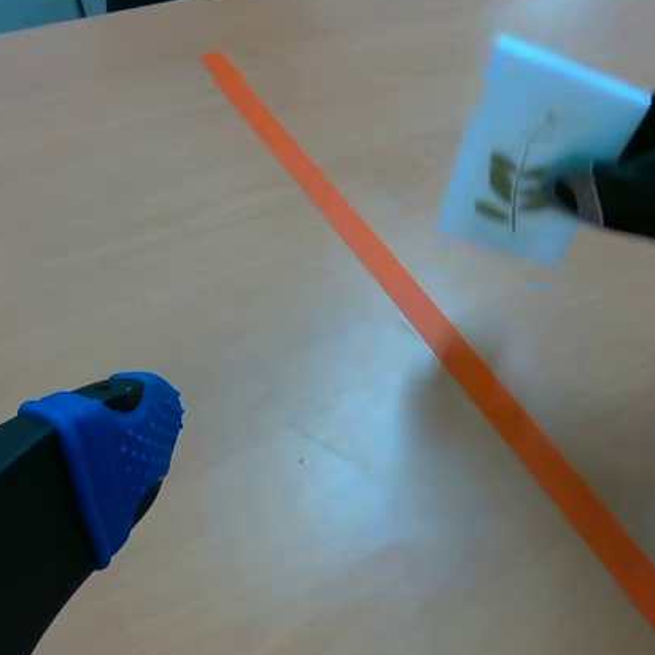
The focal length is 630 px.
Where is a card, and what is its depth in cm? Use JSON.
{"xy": [549, 108], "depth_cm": 23.5}
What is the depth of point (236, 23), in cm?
48.0
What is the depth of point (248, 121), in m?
0.418
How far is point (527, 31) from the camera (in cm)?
49.5
